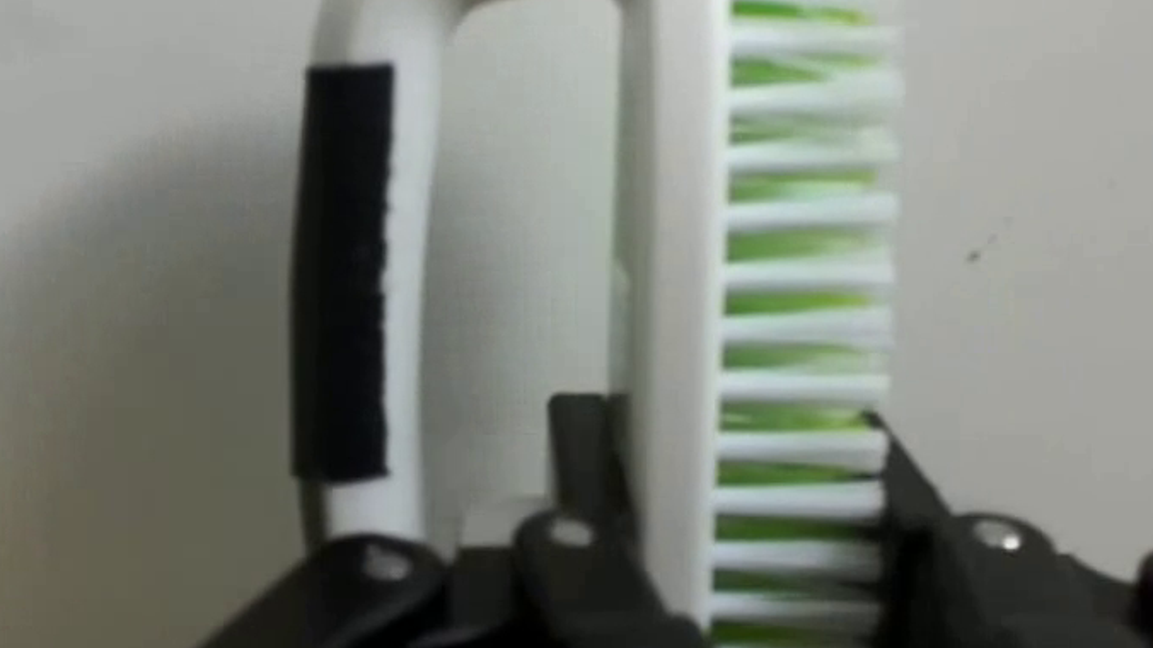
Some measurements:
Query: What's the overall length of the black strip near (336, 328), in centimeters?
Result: 4.6 cm
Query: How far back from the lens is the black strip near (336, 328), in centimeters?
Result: 13.7 cm
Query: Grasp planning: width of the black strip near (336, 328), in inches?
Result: 0.4 in
